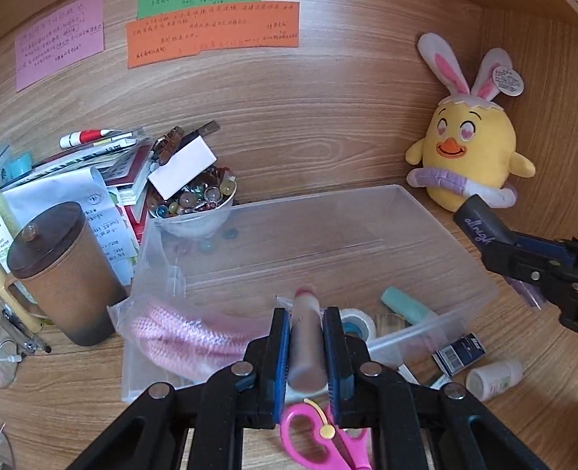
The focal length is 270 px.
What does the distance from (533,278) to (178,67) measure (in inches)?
14.98

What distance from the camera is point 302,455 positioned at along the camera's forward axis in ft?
0.466

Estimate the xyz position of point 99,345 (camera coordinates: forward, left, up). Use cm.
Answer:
(20.4, 18.7, -10.3)

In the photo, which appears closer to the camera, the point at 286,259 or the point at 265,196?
the point at 286,259

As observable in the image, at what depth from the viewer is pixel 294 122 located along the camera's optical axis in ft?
1.137

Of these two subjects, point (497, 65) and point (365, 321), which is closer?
point (365, 321)

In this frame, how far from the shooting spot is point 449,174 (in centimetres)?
29.8

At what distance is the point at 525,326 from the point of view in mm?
200

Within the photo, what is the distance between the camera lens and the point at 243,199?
0.389m

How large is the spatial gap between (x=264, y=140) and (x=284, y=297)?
0.211m

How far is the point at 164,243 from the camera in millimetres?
241

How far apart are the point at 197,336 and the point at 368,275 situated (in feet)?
0.671

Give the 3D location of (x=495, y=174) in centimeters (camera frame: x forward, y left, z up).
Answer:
(27.7, -26.7, 8.4)

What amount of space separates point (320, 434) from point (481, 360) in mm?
162

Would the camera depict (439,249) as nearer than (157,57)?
Yes

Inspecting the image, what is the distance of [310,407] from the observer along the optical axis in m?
0.152

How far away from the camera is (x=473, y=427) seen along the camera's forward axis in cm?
4.5
